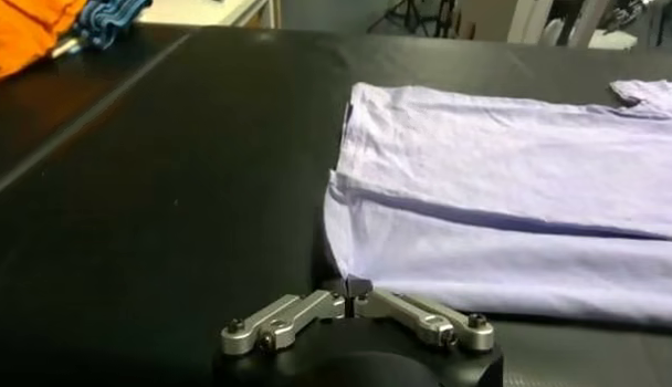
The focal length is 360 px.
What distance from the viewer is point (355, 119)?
0.38 meters

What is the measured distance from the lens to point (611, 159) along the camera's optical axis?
34.6 cm

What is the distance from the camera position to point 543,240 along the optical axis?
25.5 centimetres

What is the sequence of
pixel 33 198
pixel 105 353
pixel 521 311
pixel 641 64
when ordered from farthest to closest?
pixel 641 64 → pixel 33 198 → pixel 521 311 → pixel 105 353

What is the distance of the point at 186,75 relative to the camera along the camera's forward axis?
480 millimetres

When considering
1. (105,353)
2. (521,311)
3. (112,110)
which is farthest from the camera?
(112,110)

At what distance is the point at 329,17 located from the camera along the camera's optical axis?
359.5 centimetres

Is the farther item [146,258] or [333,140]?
[333,140]

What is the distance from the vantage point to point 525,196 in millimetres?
300

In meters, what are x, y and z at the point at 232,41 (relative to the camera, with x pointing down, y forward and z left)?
(-0.244, 0.581, 0.166)

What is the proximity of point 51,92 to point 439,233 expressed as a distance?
476 millimetres

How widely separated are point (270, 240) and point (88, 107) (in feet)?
0.99

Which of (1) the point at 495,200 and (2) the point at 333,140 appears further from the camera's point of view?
(2) the point at 333,140

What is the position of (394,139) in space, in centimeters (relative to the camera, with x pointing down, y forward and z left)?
(-5.2, 35.8, -5.7)

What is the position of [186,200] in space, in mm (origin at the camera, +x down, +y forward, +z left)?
(6, 295, 123)

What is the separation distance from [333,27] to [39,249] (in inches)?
137.20

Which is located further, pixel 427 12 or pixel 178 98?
pixel 427 12

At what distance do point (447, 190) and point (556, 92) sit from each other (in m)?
0.29

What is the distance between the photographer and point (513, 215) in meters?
0.28

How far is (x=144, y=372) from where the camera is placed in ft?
0.62

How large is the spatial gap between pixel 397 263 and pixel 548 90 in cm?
37.1

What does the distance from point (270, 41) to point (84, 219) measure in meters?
0.41

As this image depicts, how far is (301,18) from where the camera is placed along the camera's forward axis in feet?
11.62
